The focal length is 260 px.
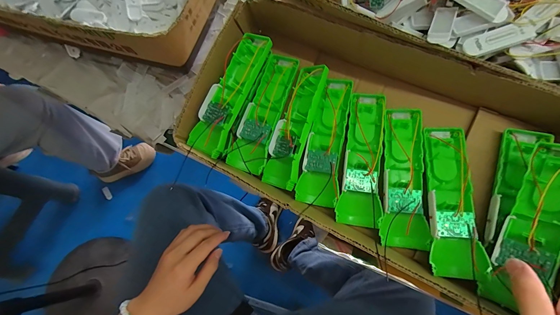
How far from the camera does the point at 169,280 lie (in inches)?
13.25

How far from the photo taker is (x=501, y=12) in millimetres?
252

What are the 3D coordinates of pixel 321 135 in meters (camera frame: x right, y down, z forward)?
(0.055, -0.028, 0.346)

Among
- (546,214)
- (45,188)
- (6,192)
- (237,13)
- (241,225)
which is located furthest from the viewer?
(45,188)

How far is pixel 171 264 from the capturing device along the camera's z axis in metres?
0.344

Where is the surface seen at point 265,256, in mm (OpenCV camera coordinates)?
(-54, 376, 1003)

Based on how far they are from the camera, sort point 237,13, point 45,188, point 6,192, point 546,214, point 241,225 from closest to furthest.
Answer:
point 546,214 → point 237,13 → point 241,225 → point 6,192 → point 45,188

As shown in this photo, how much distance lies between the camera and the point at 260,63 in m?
0.325

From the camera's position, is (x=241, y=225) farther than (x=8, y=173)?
No

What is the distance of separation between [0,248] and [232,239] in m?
0.917

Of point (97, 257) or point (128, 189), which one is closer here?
point (97, 257)

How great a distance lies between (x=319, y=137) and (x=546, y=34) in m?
0.239

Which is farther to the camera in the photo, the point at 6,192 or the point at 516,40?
the point at 6,192

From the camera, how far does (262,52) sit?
321 mm

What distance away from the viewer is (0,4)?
40.2cm

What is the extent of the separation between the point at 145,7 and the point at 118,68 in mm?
112

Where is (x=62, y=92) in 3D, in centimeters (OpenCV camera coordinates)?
(-36.3, -10.8, 44.2)

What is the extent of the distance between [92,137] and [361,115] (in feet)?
3.252

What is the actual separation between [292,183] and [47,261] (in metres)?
1.297

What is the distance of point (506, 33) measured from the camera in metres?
0.252

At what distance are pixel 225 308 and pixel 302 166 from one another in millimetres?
310

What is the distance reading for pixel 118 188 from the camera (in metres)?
1.182

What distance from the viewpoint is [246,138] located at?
1.108ft
